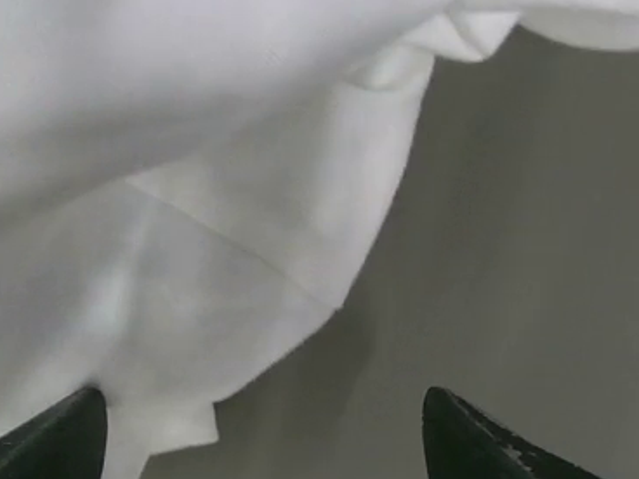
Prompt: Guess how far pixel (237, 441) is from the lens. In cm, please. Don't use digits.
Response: seventeen centimetres

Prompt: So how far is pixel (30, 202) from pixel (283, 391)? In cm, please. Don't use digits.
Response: nine centimetres

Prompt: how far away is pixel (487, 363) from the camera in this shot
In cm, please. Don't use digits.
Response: eighteen centimetres

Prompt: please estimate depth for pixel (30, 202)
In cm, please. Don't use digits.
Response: nine centimetres

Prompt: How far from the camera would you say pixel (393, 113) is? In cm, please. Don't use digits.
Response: fifteen centimetres

